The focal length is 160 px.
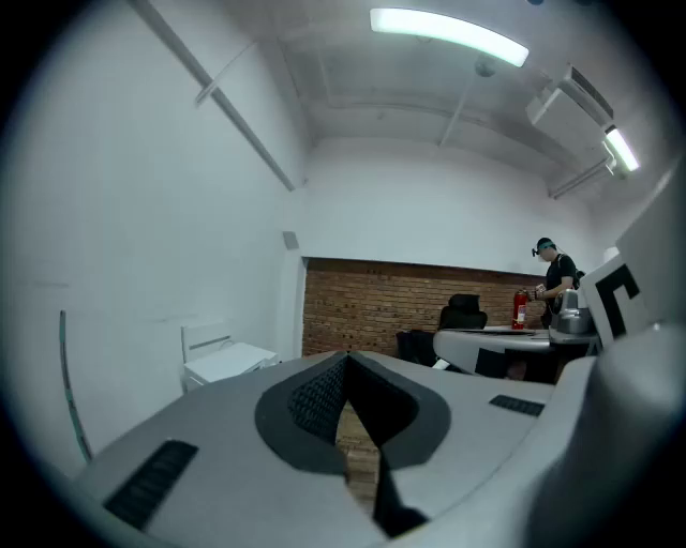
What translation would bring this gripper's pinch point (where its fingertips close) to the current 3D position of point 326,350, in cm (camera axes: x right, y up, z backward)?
(-24.0, -87.5, -167.7)

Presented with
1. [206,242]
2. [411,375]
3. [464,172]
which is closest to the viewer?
[411,375]

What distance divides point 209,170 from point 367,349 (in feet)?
6.800

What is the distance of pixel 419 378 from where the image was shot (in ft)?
0.226

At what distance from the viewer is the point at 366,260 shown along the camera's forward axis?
1.720 metres

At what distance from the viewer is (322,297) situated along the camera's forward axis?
6.085 feet

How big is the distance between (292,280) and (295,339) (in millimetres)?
685

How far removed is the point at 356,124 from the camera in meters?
1.658

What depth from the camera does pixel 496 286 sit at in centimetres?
161.7

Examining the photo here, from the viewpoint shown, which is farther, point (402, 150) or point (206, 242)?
point (402, 150)

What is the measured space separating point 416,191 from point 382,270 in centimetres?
102.1

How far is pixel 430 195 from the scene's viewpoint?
1.671 m

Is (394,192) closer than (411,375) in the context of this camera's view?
No

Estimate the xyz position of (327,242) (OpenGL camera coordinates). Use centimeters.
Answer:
(-20.3, 32.0, -173.5)

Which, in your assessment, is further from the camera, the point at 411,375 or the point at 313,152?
the point at 313,152

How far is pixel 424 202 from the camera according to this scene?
65.73 inches

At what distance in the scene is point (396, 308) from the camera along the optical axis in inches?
68.74

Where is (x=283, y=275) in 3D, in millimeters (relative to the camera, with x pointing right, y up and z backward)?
(-682, -42, -1698)

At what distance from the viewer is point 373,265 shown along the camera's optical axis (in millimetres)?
1823

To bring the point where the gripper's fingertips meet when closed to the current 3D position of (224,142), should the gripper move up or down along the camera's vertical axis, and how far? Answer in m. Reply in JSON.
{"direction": "up", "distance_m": 0.846}

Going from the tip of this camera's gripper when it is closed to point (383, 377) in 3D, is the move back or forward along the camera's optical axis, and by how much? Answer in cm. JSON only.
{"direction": "back", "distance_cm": 3.4}

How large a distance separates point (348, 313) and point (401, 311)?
0.591 m

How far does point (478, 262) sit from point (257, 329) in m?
2.378

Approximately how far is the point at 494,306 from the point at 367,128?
2811mm

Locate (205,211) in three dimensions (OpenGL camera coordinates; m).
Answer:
(-0.780, 0.336, -0.701)

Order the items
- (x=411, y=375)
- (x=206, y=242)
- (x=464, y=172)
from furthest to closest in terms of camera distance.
(x=464, y=172), (x=206, y=242), (x=411, y=375)

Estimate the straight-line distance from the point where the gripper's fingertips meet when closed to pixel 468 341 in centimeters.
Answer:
7.9
